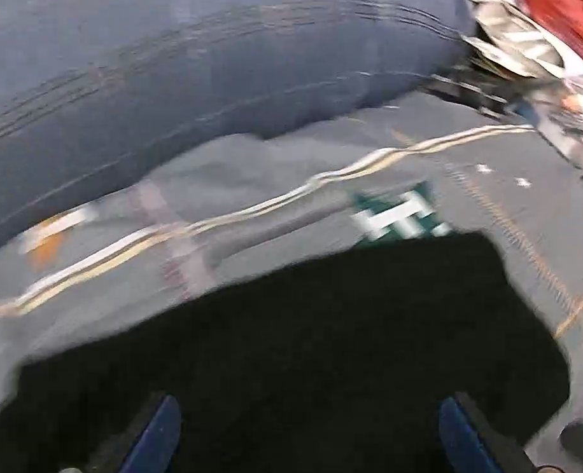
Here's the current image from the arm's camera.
**Question:** Report the point-to-point distance between the surface at (326, 238) and the surface at (389, 264).
(a) 30 millimeters (b) 53 millimeters
**Answer:** (b) 53 millimeters

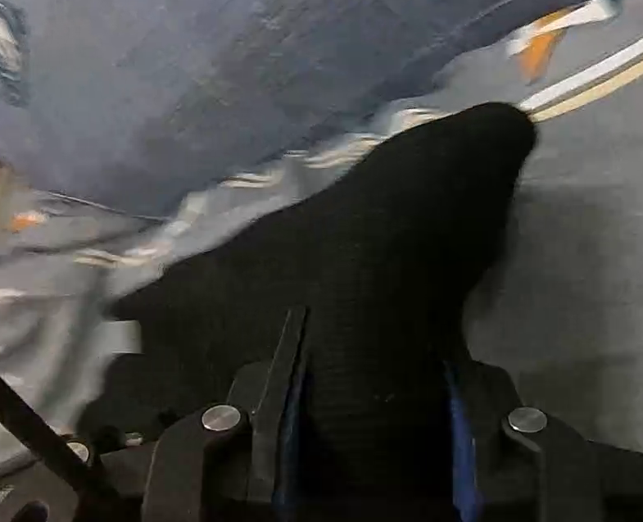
**Question:** Report the point-to-point distance between the surface at (639, 7) and the surface at (430, 356).
(a) 727 millimeters (b) 200 millimeters (c) 381 millimeters (d) 1387 millimeters
**Answer:** (b) 200 millimeters

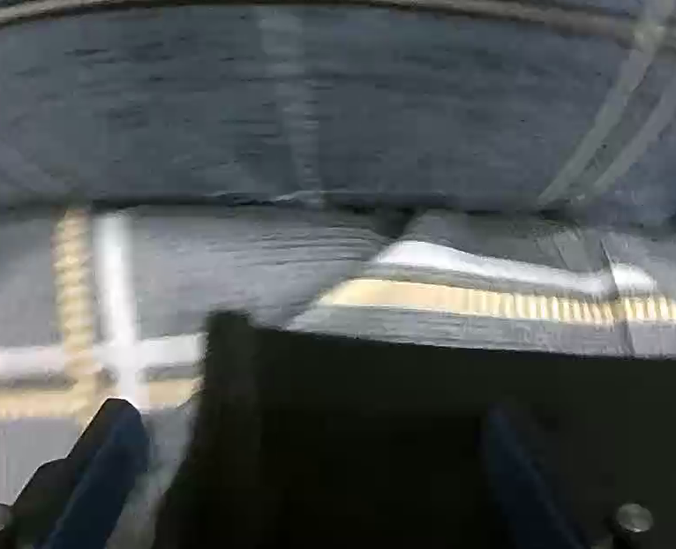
**Question:** Report the point-to-point distance between the surface at (570, 427) and the surface at (465, 242).
(a) 89 millimeters (b) 53 millimeters (c) 149 millimeters (d) 32 millimeters
**Answer:** (b) 53 millimeters

